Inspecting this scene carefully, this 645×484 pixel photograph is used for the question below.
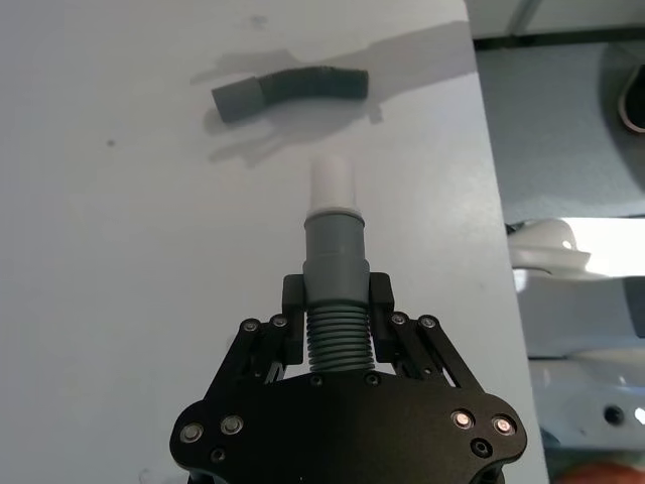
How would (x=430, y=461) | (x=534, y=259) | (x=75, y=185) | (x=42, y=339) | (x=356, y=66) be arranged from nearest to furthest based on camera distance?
(x=430, y=461), (x=42, y=339), (x=75, y=185), (x=356, y=66), (x=534, y=259)

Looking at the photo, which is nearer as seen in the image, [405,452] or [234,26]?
[405,452]

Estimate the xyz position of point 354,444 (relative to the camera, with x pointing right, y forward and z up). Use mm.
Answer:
(8, 93, -47)

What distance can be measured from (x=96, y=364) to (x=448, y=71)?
1.155ft

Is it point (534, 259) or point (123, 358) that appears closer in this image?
point (123, 358)

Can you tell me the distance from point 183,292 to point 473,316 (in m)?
0.200

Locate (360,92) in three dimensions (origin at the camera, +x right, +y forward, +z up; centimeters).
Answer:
(3.2, 32.5, 12.4)

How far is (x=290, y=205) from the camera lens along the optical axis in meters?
0.302

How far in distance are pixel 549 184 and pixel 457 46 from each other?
32.03 inches

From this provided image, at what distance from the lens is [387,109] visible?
1.095 ft

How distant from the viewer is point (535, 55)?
121.9 cm

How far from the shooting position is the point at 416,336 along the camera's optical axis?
5.61 inches

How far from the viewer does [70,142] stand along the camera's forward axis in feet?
0.985

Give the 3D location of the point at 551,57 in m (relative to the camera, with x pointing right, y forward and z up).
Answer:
(0.717, 1.223, 0.579)

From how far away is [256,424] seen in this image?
0.099 meters

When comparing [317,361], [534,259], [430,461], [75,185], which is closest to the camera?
[430,461]

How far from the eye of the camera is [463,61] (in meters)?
0.349

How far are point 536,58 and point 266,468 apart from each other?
1455mm

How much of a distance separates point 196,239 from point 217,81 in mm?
151

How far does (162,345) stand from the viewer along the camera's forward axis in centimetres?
24.7

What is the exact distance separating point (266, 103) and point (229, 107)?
31 mm

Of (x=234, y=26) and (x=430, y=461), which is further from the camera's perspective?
(x=234, y=26)

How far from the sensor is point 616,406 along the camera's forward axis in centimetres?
65.6
